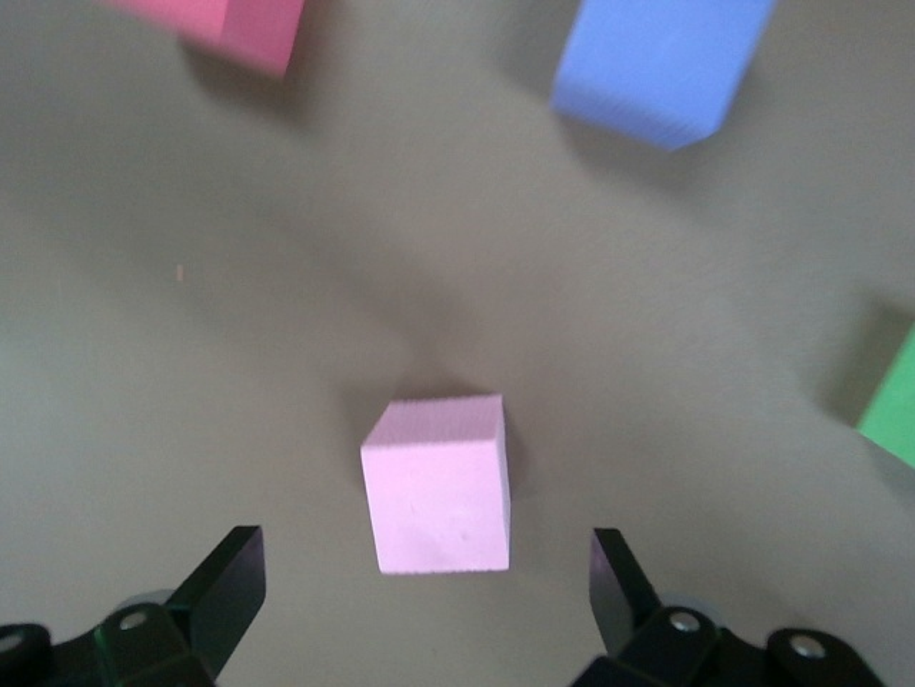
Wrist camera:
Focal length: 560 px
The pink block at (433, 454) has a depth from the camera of 9 in.
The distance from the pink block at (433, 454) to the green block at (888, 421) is 8 in.
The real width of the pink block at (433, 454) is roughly 2 in.
